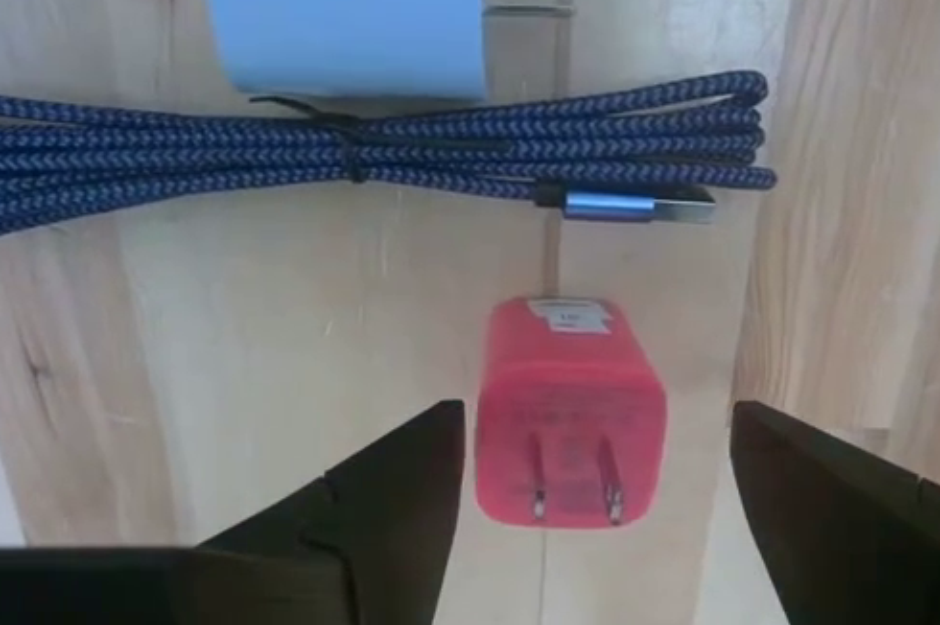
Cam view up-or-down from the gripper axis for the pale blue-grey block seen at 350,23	up
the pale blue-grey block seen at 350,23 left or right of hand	left
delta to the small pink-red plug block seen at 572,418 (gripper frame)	5 mm left / 0 mm up / 0 mm forward
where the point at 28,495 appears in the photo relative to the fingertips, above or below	below
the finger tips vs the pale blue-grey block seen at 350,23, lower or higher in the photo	lower
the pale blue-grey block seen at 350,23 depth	99 mm
